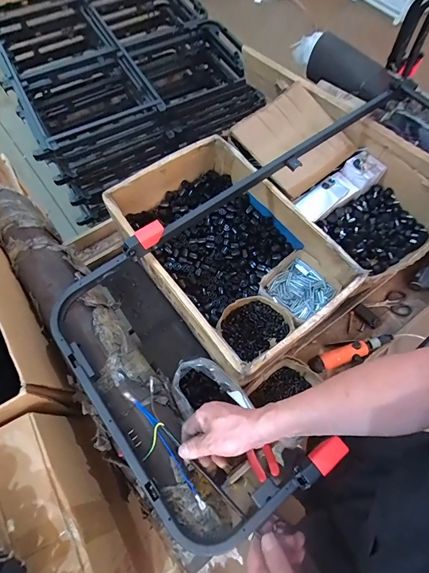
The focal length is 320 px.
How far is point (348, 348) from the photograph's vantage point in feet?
2.542

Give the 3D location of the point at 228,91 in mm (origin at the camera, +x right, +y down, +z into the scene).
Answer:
(73, -1016, 1651)

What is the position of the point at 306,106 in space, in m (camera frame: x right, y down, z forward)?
(0.267, -0.523, 0.919)

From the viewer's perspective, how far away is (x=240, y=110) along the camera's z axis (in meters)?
1.761

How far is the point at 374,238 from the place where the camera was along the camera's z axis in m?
0.871

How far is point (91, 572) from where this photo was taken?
40.1 cm

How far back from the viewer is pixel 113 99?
204.1 cm

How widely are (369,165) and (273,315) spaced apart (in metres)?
0.508

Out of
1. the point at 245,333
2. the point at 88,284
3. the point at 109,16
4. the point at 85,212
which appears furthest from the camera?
the point at 109,16

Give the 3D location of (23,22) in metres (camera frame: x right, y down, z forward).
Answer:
(-1.042, -1.442, 1.727)

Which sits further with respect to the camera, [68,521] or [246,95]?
[246,95]

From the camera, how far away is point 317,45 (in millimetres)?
1083

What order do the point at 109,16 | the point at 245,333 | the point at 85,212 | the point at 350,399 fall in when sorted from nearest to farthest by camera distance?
the point at 350,399, the point at 245,333, the point at 85,212, the point at 109,16

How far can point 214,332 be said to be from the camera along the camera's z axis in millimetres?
599

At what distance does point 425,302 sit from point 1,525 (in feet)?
3.326

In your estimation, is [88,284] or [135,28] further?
[135,28]

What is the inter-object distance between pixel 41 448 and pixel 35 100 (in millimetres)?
1820

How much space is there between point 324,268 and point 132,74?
138.4 cm

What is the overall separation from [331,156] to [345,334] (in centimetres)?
48.5

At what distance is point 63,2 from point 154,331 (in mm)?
2004

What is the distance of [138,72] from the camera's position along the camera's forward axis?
4.664 feet

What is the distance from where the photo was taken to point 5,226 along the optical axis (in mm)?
680

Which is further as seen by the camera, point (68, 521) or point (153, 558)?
point (153, 558)
